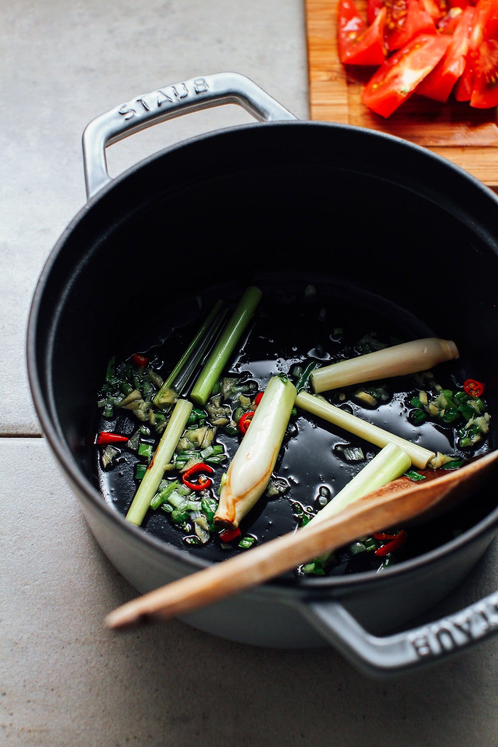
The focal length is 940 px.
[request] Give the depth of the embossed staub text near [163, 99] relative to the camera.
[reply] 48.4 cm
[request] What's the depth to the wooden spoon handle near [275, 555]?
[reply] 36.9 cm
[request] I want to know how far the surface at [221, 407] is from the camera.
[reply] 52.6 cm
